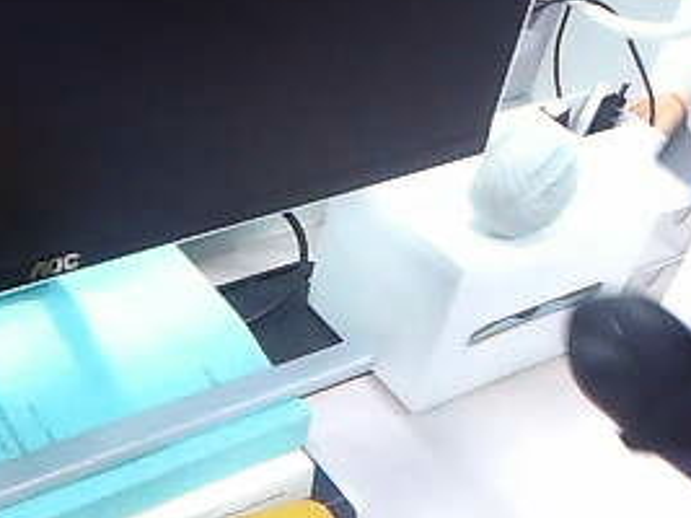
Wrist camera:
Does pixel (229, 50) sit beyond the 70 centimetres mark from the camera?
No
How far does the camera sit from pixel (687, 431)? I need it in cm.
42.9 centimetres
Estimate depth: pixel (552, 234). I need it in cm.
71.5 centimetres
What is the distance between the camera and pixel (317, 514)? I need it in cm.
49.6 centimetres
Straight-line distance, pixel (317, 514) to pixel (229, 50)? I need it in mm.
198 millimetres
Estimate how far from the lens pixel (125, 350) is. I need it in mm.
592 millimetres
